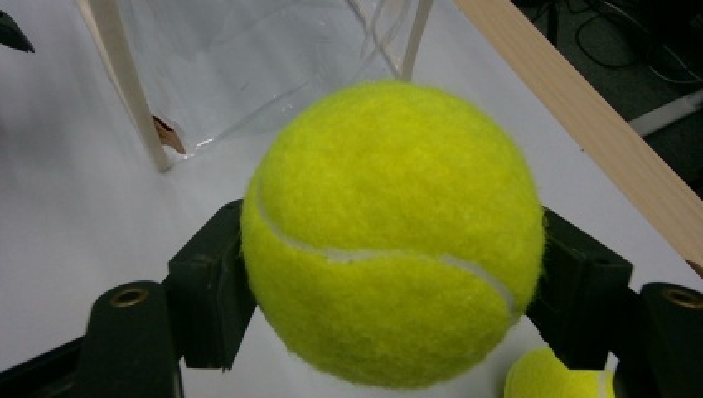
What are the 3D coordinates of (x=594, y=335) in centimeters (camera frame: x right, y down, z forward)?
(4.8, 2.7, 7.1)

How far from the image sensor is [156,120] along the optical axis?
22.8 centimetres

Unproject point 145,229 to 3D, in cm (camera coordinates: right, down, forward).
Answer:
(-14.6, 2.2, 25.5)

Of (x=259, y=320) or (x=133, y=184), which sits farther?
(x=133, y=184)

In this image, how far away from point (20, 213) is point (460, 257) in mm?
313

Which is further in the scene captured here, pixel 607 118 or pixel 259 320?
pixel 607 118

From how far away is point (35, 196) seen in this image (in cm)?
25.5

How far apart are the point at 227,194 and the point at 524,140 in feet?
0.87

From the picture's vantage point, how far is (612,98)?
4.303 ft

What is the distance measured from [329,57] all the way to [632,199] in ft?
1.05

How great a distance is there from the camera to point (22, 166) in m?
0.26

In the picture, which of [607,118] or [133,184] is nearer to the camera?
[133,184]

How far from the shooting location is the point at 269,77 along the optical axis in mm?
324

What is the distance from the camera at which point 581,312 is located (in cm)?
7.0

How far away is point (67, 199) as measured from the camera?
0.842 feet

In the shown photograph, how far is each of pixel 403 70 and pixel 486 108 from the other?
87mm

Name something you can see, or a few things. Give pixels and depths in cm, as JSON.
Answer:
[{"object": "yellow tennis ball", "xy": [390, 241], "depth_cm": 5.6}]

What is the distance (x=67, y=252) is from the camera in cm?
24.2
